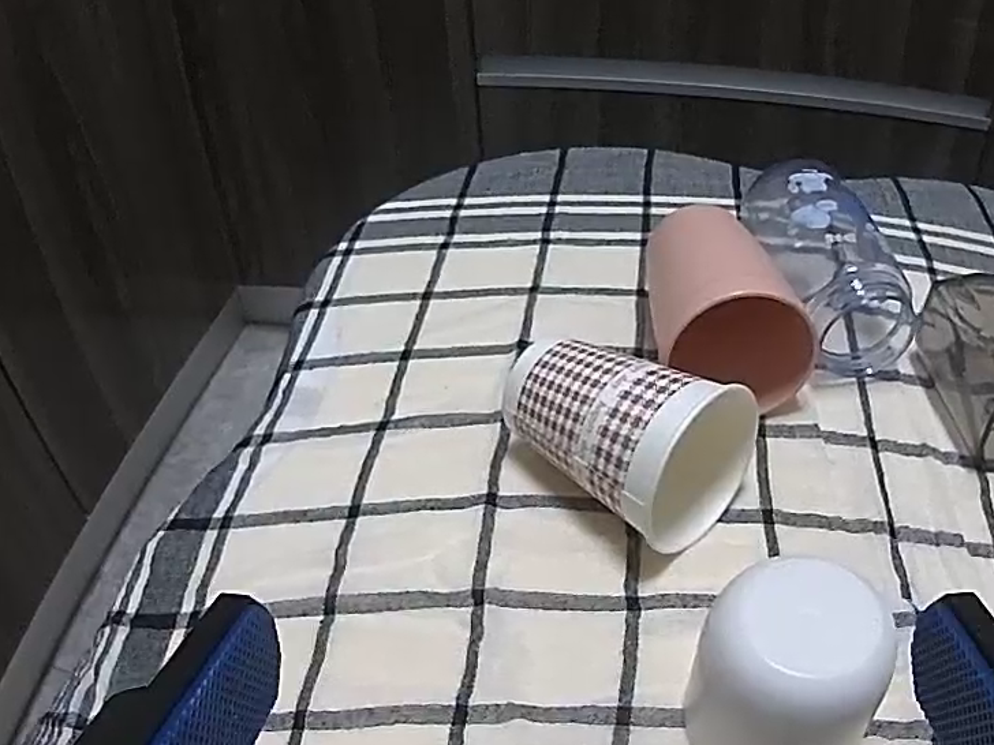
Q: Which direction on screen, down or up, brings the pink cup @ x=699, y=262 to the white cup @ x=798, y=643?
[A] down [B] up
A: [A] down
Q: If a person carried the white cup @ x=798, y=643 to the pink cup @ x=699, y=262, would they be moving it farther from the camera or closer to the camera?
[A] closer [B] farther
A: [B] farther
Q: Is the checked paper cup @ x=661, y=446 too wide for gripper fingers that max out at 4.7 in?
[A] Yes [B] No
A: [B] No
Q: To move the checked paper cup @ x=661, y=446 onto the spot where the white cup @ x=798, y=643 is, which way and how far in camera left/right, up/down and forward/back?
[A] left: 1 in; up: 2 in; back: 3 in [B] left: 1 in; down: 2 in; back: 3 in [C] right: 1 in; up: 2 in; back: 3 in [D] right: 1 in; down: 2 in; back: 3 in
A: [D] right: 1 in; down: 2 in; back: 3 in
